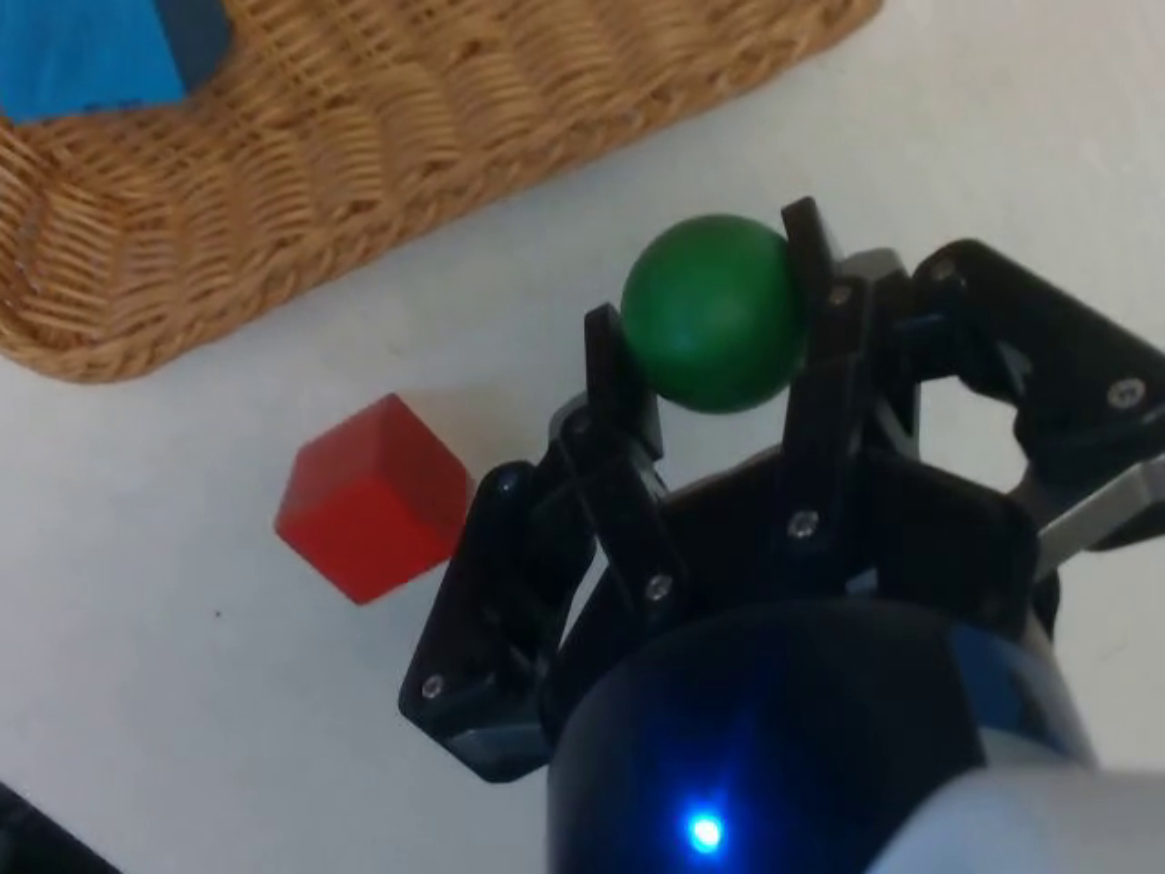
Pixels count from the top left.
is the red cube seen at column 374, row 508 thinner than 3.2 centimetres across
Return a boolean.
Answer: false
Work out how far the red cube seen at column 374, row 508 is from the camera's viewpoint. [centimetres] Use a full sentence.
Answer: The camera's distance to the red cube seen at column 374, row 508 comes out to 39.5 centimetres.
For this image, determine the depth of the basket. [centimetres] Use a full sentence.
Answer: The depth at the basket is 33.4 centimetres.
